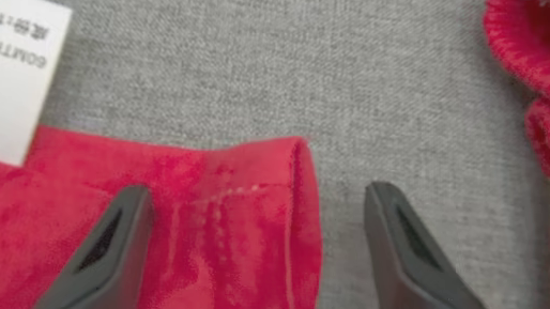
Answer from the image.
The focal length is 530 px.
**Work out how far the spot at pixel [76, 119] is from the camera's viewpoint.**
approx. 10.7 cm

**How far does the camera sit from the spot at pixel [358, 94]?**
approx. 12.0 cm

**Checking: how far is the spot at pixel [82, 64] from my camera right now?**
approx. 11.2 cm

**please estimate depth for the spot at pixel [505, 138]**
approx. 12.2 cm

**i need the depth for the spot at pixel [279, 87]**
approx. 11.8 cm

